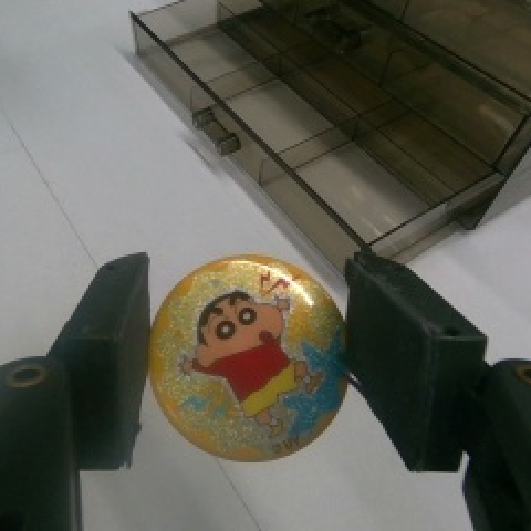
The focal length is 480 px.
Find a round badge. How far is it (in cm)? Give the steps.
Location: (248, 381)
Edges: (241, 257), (252, 460)
Size in pixels = √((252 - 241)² + (460 - 257)²) = 203 px
Physical size ≈ 3.6 cm
Depth = focal length · physical size / size in pixels = 480 · 3.6 / 203 = 8.5 cm
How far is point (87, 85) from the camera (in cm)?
31.1
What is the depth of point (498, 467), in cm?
6.2
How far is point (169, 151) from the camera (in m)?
0.275
